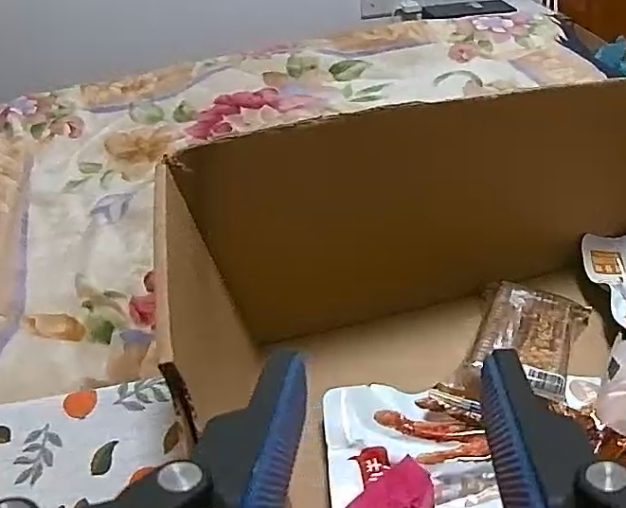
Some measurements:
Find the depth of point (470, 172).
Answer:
roughly 268 mm
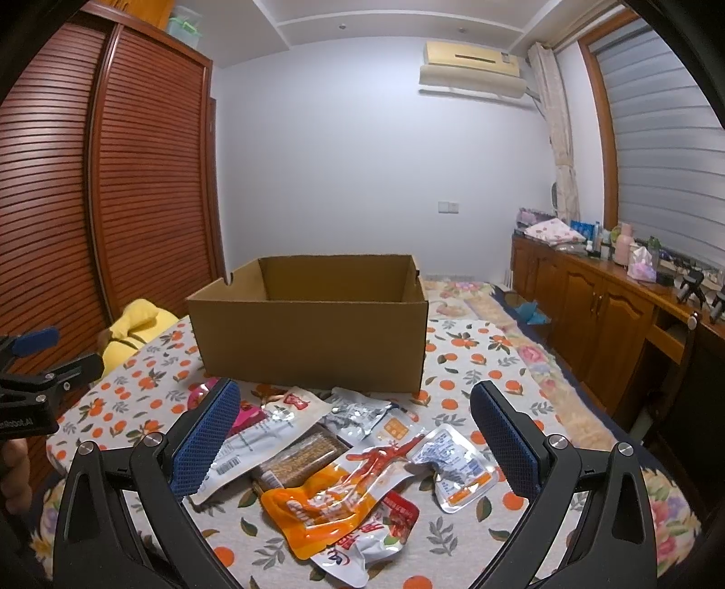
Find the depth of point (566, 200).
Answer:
roughly 1499 mm
